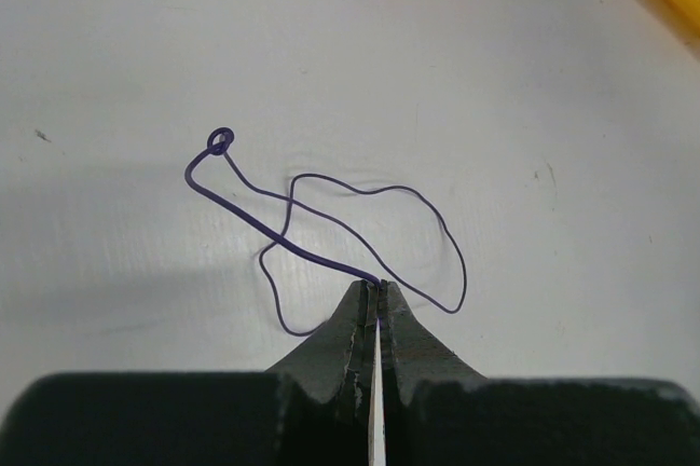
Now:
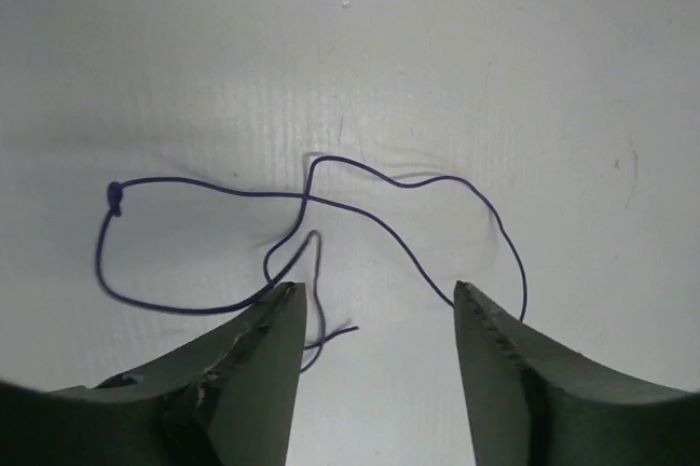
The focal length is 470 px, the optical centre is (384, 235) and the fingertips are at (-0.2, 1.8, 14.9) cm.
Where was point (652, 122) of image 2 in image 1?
[556, 143]
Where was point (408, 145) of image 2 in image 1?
[363, 165]
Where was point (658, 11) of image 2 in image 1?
[540, 64]
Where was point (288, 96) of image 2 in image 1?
[268, 136]
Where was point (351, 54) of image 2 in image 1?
[312, 104]
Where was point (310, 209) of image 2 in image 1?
[293, 216]
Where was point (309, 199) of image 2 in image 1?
[292, 205]
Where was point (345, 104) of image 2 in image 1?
[311, 139]
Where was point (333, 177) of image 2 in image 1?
[309, 190]
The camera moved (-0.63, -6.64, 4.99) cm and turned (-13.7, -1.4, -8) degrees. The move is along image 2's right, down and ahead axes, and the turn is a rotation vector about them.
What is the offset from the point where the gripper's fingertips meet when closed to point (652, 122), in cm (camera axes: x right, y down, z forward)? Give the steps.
In image 1: (556, 143)
Lens distortion: small
Corrected for the turn = (556, 143) rotated by (13.7, 1.4, 8) degrees = (603, 46)
Disparity in y = 46 − 122 = -76 px
Pixels from centre = 46 − 235 = -189 px
Depth = (focal length × move down − pixels from centre × move ahead) ÷ disparity = (470 × (-6.64) − (-189) × 4.99) ÷ (-76) = (-3120.8 − (-943.11)) ÷ (-76) = -2177.69 ÷ (-76) = 28.7 cm
Right of the camera ≈ 16.6 cm
Down from the camera ≈ -7.0 cm
Offset = (right, down, depth) − fingertips = (16.6, -7.0, 28.7) − (-0.2, 1.8, 14.9) = (16.8, -8.8, 13.8) cm
Between the fingers? no
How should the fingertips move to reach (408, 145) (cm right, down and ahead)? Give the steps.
In image 1: (363, 165)
Lens distortion: small
Corrected for the turn = (363, 165) rotated by (13.7, 1.4, 8) degrees = (392, 42)
Disparity in y = 42 − 145 = -103 px
Pixels from centre = 42 − 235 = -193 px
Depth = (focal length × move down − pixels from centre × move ahead) ÷ disparity = (470 × (-6.64) − (-193) × 4.99) ÷ (-103) = (-3120.8 − (-963.07)) ÷ (-103) = -2157.73 ÷ (-103) = 20.9 cm
Right of the camera = (x − centre x) × depth ÷ focal length = (408 − 384) × 20.9 ÷ 470 = 1.1 cm
Down from the camera = (y − centre y) × depth ÷ focal length = (145 − 235) × 20.9 ÷ 470 = -4.0 cm
Offset = (right, down, depth) − fingertips = (1.1, -4.0, 20.9) − (-0.2, 1.8, 14.9) = (1.3, -5.8, 6.0) cm
Between the fingers? no
